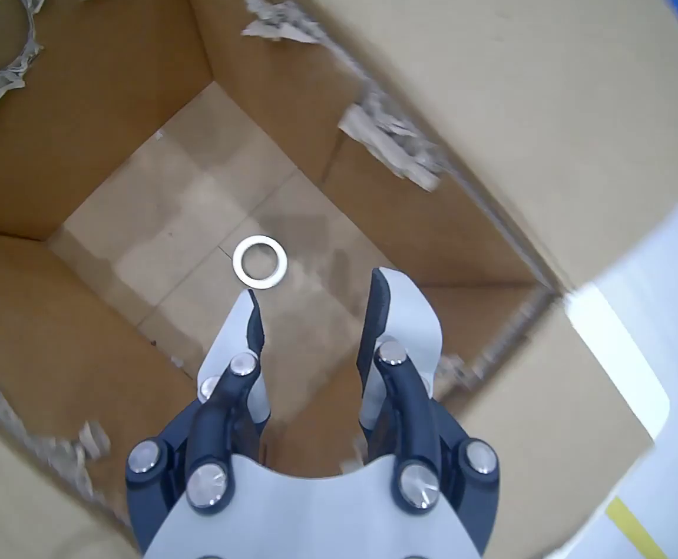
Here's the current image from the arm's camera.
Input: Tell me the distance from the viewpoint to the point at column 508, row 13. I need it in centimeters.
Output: The point at column 508, row 13 sits about 12.5 centimeters away.
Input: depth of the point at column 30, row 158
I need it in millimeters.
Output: About 176 millimeters.
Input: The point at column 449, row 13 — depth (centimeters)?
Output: The depth is 12.6 centimeters.
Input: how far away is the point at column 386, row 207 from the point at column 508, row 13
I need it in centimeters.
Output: ~12.7 centimeters
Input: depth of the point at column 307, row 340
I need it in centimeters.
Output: Depth: 28.6 centimeters.
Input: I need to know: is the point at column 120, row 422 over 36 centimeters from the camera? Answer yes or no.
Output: no
